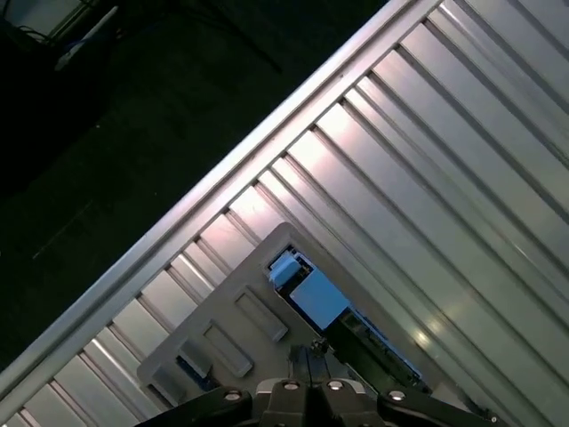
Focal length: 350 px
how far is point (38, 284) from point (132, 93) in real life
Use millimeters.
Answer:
703 millimeters.
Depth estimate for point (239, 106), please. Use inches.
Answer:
46.2 inches.
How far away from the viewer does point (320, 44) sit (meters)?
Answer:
1.185 meters.
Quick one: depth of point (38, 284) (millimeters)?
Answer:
1149 millimeters.
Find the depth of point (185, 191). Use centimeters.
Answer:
116.2 centimeters.
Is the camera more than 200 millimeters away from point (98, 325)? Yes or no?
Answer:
Yes.
